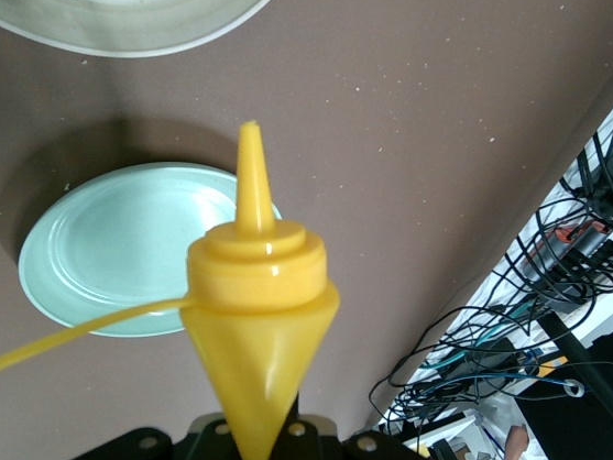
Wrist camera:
From the camera, how far is the spot at (337, 320)? Answer: ~0.593 meters
Find the depth of the spot at (107, 358). Answer: ~0.450 meters
Depth reading at the spot at (276, 241)? Answer: ~0.110 meters
Estimate how far from the lens the spot at (33, 414) is. Answer: ~0.477 meters
depth of the spot at (442, 130) Answer: ~0.389 meters
How far back from the lens is the spot at (492, 174)? Answer: ~0.472 meters
I want to know how far the spot at (435, 359) is from the camera. Answer: ~0.861 meters
How far apart are the spot at (337, 320) and the spot at (276, 241) in real space, point to point? Answer: ~0.501 meters
